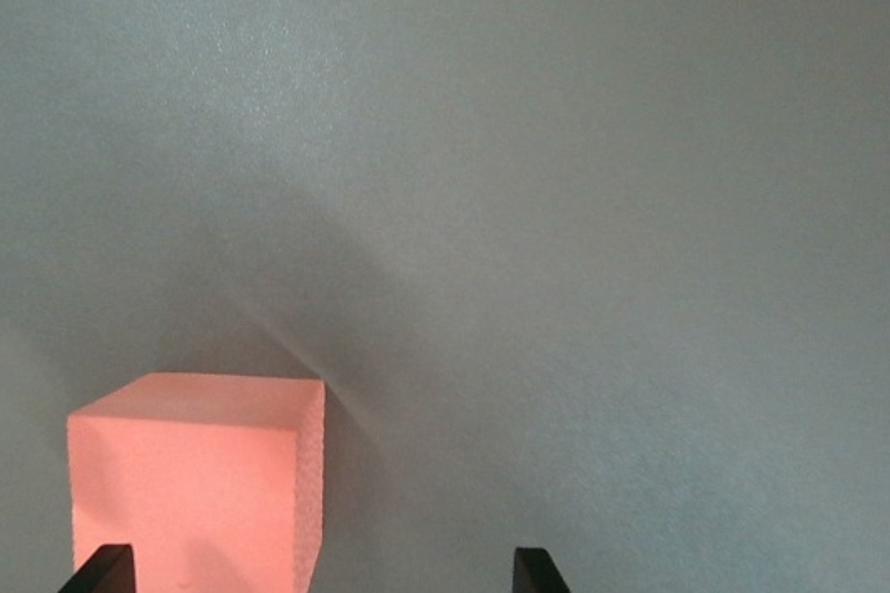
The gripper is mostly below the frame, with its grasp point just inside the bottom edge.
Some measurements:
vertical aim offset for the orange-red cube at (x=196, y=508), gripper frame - Up by 1.6 cm.
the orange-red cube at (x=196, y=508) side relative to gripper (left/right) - Left.
